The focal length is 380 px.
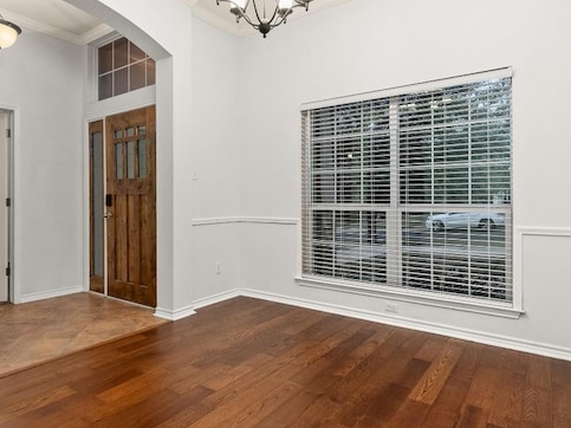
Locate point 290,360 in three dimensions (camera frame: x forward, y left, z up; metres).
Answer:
(2.76, -0.03, -1.04)

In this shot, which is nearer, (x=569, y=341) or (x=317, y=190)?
(x=569, y=341)

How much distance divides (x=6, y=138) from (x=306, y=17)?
3.59 m

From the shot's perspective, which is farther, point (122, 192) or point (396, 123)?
point (122, 192)

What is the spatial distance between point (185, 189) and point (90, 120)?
6.23 ft

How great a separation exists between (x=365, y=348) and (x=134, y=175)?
9.80 ft

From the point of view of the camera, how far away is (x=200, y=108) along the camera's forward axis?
13.0 ft

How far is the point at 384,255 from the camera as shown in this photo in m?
3.64

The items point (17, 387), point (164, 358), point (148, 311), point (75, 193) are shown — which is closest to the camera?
point (17, 387)

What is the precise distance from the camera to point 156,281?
391cm

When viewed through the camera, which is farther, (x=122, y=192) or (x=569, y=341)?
(x=122, y=192)

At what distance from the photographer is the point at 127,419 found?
196cm

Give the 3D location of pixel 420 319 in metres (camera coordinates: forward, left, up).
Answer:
(3.45, -1.17, -0.92)

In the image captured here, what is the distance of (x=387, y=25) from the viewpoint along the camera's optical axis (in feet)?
11.5

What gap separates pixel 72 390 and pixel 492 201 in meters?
3.26

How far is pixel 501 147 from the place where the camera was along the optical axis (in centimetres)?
305

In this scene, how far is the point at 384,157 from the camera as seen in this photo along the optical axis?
3.58 m

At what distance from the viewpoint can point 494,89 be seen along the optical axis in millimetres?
3070

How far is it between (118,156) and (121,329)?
2.03 meters

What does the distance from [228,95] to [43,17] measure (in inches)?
87.9

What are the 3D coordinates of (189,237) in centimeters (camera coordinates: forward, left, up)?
(380, 98, -23)

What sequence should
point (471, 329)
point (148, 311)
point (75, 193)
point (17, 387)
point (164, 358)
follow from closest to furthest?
point (17, 387), point (164, 358), point (471, 329), point (148, 311), point (75, 193)

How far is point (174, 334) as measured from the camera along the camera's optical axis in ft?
10.5
